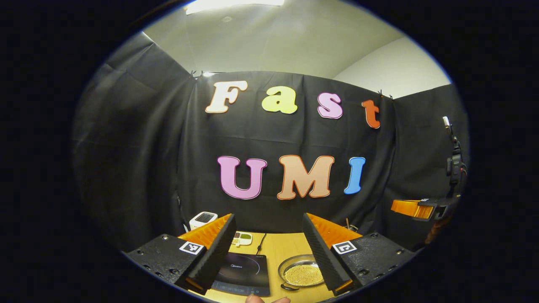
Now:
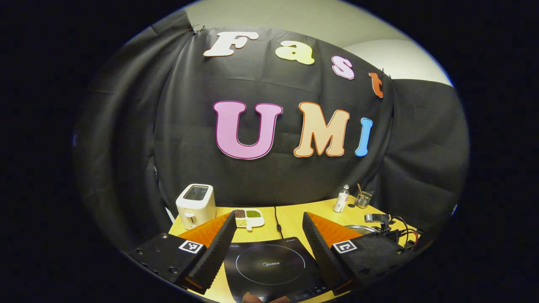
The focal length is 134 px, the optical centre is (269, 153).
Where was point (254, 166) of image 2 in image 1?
[249, 203]
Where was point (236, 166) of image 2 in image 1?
[235, 202]
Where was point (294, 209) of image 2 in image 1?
[281, 237]
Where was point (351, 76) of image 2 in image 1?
[338, 114]
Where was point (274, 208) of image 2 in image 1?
[264, 235]
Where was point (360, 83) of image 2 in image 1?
[350, 119]
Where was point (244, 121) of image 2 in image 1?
[239, 172]
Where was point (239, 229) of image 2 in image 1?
[232, 246]
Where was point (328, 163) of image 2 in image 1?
[314, 202]
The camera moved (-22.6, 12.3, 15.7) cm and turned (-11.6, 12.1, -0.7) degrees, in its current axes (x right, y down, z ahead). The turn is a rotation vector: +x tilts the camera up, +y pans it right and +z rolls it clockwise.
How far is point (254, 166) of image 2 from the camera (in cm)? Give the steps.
Same point in image 1: (249, 203)
Lens distortion: too large to triangulate
Estimated depth ~ 62.1 cm
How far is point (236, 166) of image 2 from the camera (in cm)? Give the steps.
Same point in image 1: (235, 202)
Lens distortion: too large to triangulate
Estimated depth ~ 60.7 cm
